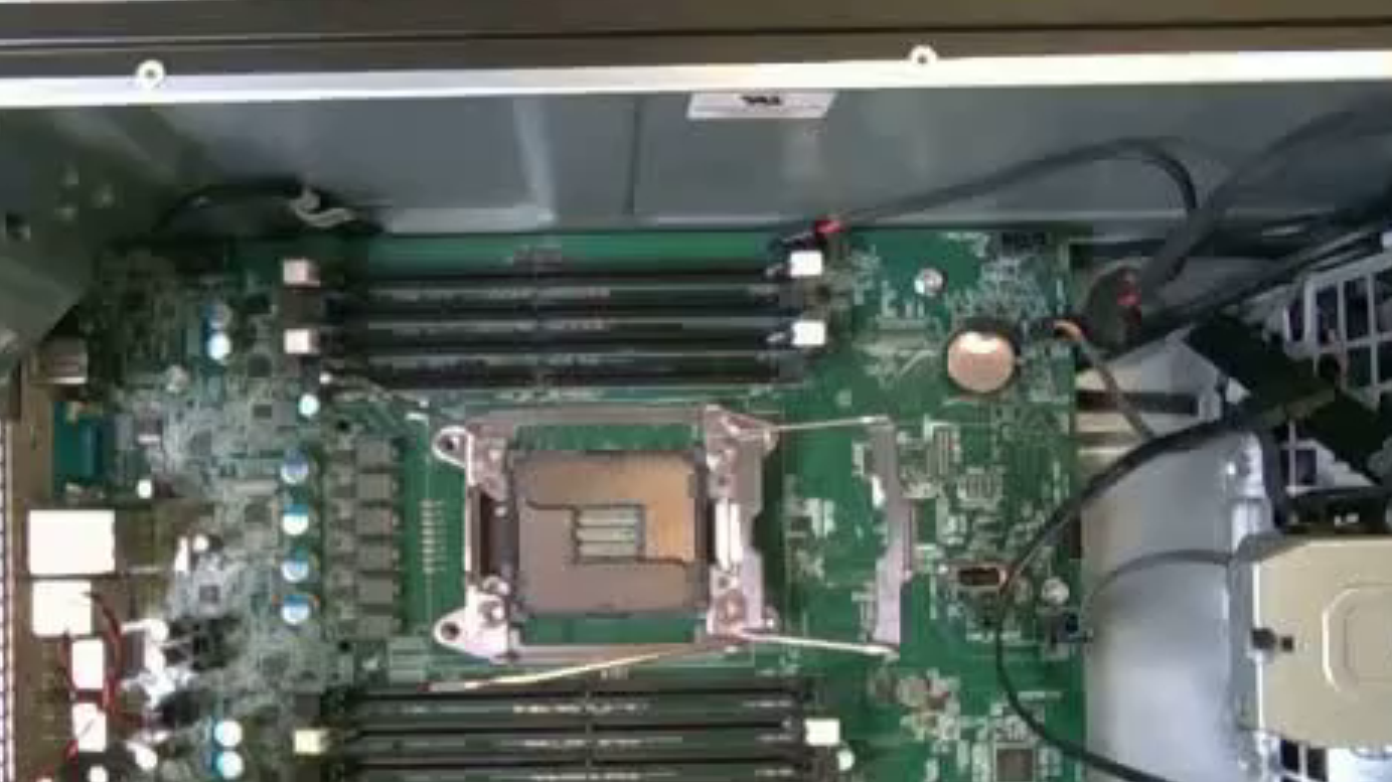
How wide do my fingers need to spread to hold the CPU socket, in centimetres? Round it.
8 centimeters

